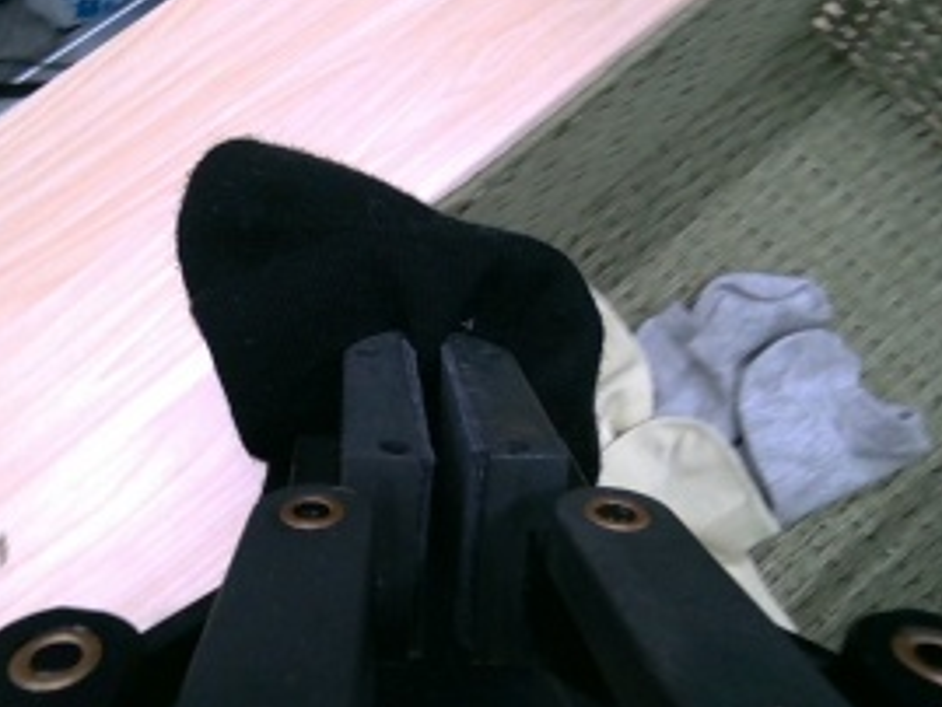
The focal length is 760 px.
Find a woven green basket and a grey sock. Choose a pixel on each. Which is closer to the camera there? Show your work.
Woven green basket: at (789, 145), depth ~ 41.2 cm
Grey sock: at (828, 439), depth ~ 34.3 cm
Comparison: 34.3 < 41.2
Closer: grey sock
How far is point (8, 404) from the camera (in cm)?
40.5
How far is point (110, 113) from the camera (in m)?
0.448
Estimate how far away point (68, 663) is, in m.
0.065
